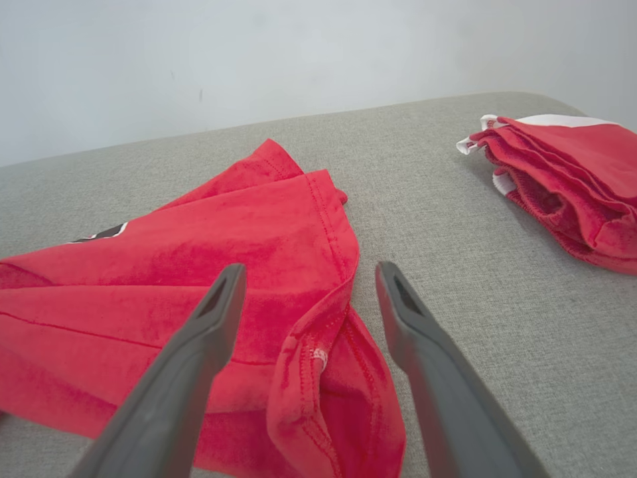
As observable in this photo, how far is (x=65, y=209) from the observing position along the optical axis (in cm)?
28.8

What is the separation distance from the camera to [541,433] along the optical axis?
13.5cm

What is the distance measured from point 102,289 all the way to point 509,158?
0.890ft

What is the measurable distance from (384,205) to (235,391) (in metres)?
0.16

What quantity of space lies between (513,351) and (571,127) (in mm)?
203

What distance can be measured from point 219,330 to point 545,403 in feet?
0.51

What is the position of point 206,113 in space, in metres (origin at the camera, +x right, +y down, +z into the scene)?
(-0.184, -0.206, 0.551)

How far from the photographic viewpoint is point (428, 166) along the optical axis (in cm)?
28.0

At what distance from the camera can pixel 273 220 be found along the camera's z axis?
0.766 feet

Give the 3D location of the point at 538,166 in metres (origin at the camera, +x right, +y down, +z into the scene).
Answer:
(0.140, -0.046, 0.207)

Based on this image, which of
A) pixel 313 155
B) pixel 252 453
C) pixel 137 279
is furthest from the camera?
pixel 313 155

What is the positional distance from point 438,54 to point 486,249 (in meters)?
0.43

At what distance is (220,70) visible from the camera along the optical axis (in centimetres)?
51.4

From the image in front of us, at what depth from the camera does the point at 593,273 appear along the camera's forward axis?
7.39 inches

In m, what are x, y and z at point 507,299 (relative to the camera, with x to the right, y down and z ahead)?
(0.108, 0.035, 0.181)

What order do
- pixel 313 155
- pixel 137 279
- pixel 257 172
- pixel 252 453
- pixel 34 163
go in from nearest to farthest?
pixel 252 453 → pixel 137 279 → pixel 257 172 → pixel 313 155 → pixel 34 163

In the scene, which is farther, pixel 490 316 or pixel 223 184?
pixel 223 184

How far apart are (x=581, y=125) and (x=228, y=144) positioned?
324 millimetres

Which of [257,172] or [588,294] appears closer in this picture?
[588,294]

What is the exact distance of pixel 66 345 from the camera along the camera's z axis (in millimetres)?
166

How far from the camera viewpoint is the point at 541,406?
0.14 metres

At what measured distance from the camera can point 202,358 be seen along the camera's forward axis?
0.07 metres
